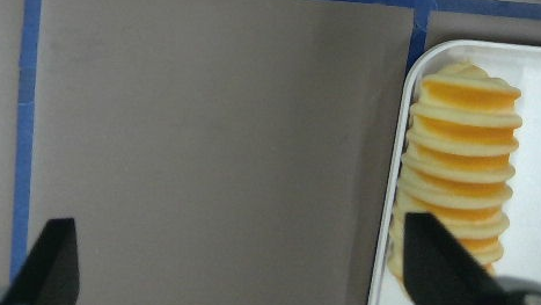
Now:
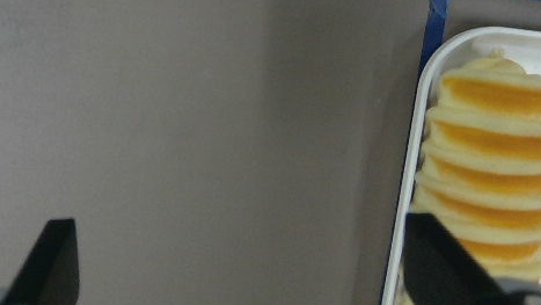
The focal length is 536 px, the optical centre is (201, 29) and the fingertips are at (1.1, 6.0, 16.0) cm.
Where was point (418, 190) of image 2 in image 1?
[403, 168]
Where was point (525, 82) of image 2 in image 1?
[485, 84]
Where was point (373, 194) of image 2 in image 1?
[368, 172]
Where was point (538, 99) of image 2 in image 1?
[495, 97]
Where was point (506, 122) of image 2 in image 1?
[471, 115]
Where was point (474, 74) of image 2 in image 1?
[447, 78]
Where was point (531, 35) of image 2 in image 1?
[493, 46]
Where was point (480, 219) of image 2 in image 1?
[451, 190]
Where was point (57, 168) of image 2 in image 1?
[119, 155]
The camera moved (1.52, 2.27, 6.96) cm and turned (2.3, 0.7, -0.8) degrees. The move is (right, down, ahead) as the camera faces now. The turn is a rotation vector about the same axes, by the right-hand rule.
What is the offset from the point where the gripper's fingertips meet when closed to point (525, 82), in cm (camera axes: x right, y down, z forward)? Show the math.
In image 1: (485, 84)
Lens distortion: small
Corrected for the turn = (485, 84) rotated by (-2.3, -0.7, 0.8) degrees = (477, 109)
Disparity in x = 477 - 525 = -48 px
Pixels from centre = 477 - 201 = 276 px
Depth = (focal length × move right - pixels from centre × move ahead) / disparity = (536 × 1.52 - 276 × 6.96) / (-48) = (814.72 - 1920.96) / (-48) = -1106.24 / (-48) = 23.0 cm
Right of the camera = (x - centre x) × depth / focal length = (525 - 201) × 23.0 / 536 = 13.9 cm
Down from the camera = (y - centre y) × depth / focal length = (82 - 29) × 23.0 / 536 = 2.3 cm
From the fingertips = (right, down, depth) - fingertips = (13.9, 2.3, 23.0) - (1.1, 6.0, 16.0) = (12.8, -3.7, 7.0) cm
Between the fingers? no
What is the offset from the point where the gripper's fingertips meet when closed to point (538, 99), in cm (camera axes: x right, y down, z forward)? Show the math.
In image 1: (495, 97)
Lens distortion: small
Corrected for the turn = (495, 97) rotated by (-2.3, -0.7, 0.8) degrees = (487, 123)
Disparity in x = 487 - 538 = -51 px
Pixels from centre = 487 - 201 = 286 px
Depth = (focal length × move right - pixels from centre × move ahead) / disparity = (536 × 1.52 - 286 × 6.96) / (-51) = (814.72 - 1990.56) / (-51) = -1175.84 / (-51) = 23.1 cm
Right of the camera = (x - centre x) × depth / focal length = (538 - 201) × 23.1 / 536 = 14.5 cm
Down from the camera = (y - centre y) × depth / focal length = (99 - 29) × 23.1 / 536 = 3.0 cm
From the fingertips = (right, down, depth) - fingertips = (14.5, 3.0, 23.1) - (1.1, 6.0, 16.0) = (13.4, -3.0, 7.1) cm
Between the fingers? no
